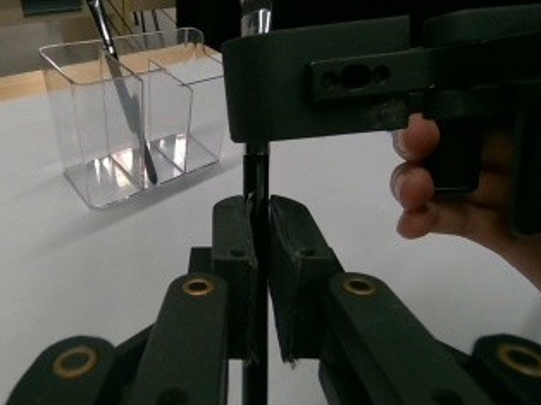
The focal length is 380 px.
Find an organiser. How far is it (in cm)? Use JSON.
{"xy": [138, 105], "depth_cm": 24.6}
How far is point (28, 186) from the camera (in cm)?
29.0
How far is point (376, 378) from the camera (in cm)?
5.0
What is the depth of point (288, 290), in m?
0.07
